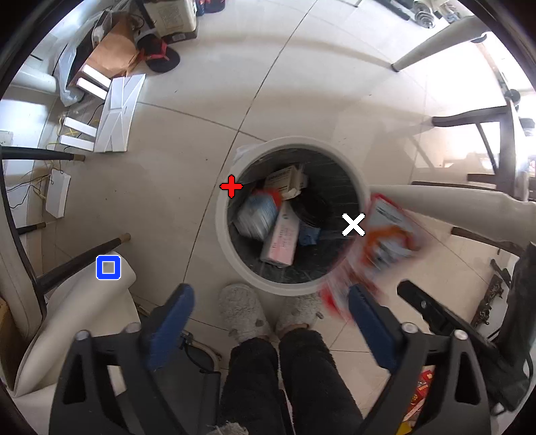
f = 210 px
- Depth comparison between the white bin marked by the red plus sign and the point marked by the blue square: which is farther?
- The point marked by the blue square
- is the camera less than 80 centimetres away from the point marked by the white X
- Yes
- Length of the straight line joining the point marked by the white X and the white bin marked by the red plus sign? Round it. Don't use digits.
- Twenty-one centimetres
